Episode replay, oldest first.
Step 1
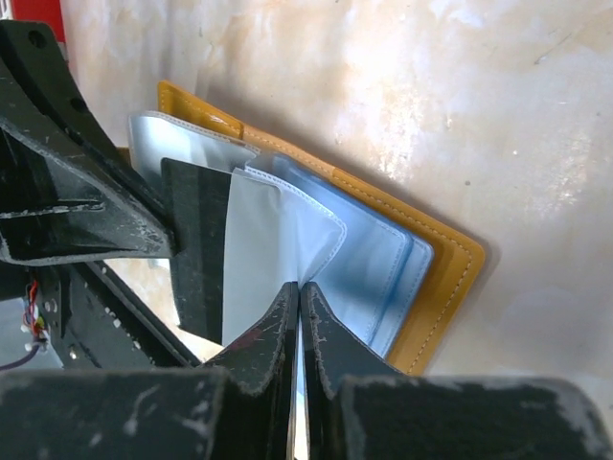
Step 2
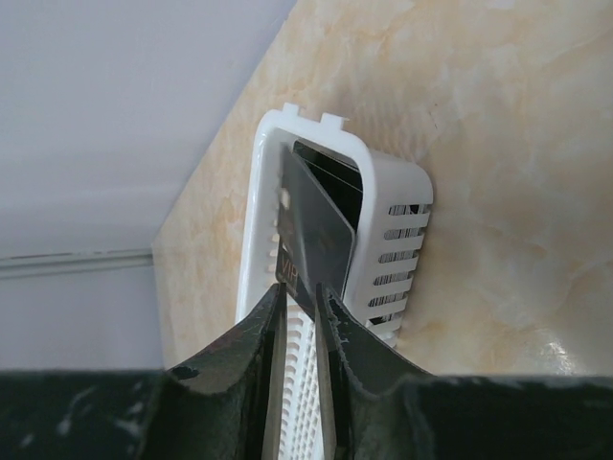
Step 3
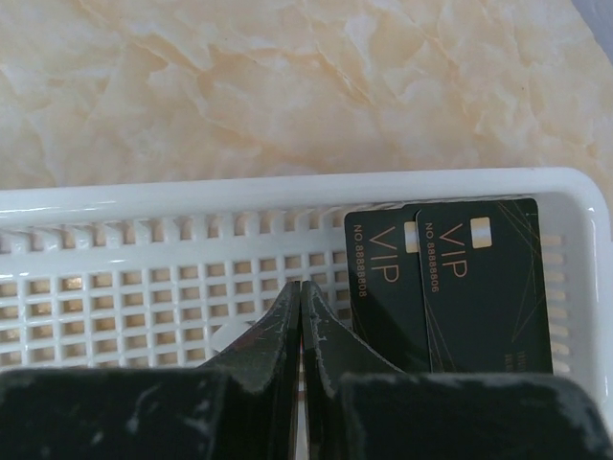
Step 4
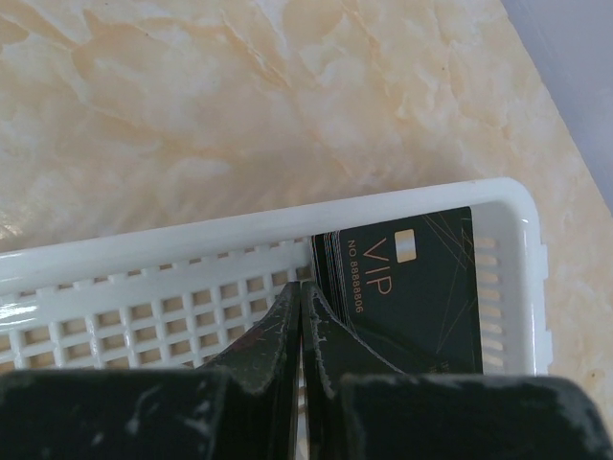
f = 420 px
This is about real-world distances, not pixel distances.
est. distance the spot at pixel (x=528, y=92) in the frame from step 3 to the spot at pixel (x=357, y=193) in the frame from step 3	5 in
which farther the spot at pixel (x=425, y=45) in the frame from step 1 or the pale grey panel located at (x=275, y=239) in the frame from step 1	the pale grey panel located at (x=275, y=239) in the frame from step 1
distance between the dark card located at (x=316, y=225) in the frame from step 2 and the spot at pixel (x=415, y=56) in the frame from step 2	3 in
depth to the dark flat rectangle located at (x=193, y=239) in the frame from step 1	7 in
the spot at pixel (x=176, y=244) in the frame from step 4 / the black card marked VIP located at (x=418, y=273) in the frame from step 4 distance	3 in
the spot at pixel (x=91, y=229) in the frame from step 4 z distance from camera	5 in
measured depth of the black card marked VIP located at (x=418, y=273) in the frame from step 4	6 in
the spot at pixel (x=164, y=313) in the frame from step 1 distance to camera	11 in
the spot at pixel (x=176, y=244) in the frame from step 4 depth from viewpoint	4 in
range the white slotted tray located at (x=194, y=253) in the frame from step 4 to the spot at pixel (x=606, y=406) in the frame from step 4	11 in
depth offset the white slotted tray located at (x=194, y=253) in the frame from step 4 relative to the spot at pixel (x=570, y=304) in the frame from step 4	-5 in
